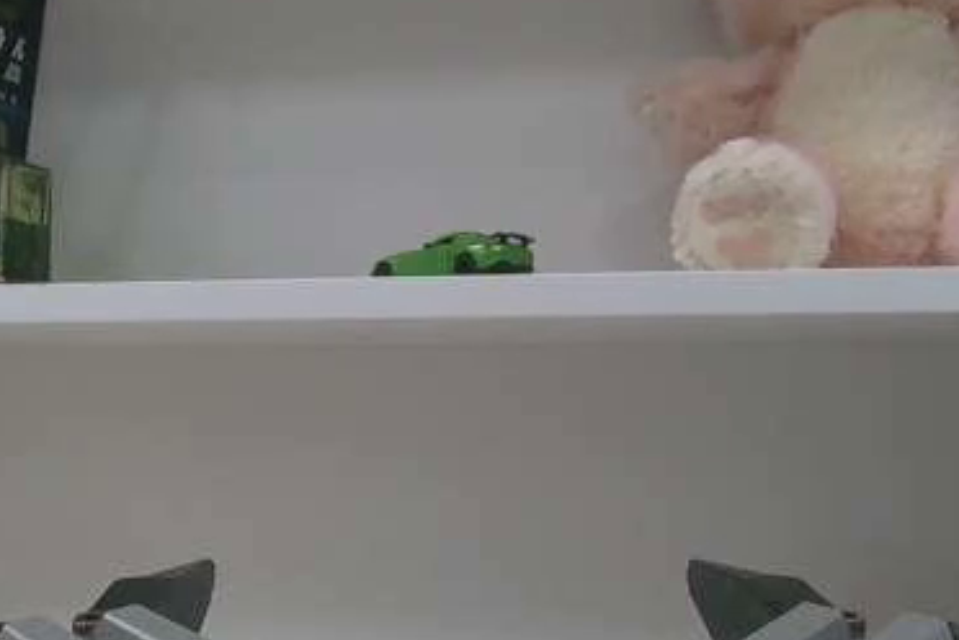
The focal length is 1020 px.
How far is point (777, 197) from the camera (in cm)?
43.1
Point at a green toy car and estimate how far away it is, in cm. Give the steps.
Position in the image: (457, 251)
Edge pixels: (384, 257), (531, 252)
Apparent size = sqrt((531 - 384)**2 + (257 - 252)**2) = 147 px
Actual size ~ 7.1 cm
Depth = focal length * actual size / apparent size = 1020 * 7.1 / 147 = 49.3 cm
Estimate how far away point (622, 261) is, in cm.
64.4
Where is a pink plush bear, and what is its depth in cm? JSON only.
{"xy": [916, 76], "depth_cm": 49.5}
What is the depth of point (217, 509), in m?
0.69
